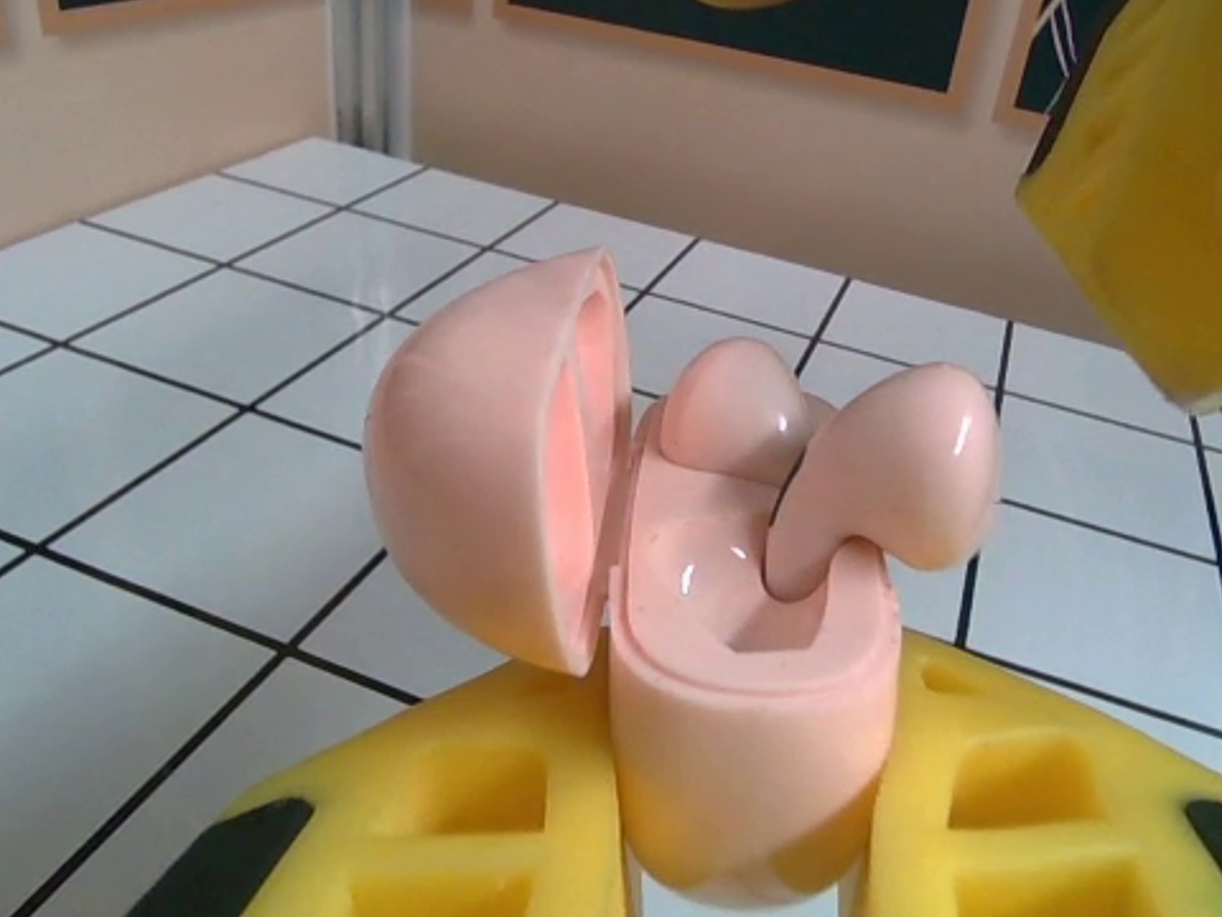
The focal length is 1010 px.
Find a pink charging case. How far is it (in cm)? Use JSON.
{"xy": [528, 513], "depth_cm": 6.7}
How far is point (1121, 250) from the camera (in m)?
0.085
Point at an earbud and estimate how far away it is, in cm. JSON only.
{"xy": [902, 472], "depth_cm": 7.5}
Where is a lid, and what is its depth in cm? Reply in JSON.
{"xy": [500, 421], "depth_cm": 6.8}
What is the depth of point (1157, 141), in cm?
9.0
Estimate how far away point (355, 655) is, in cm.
31.4
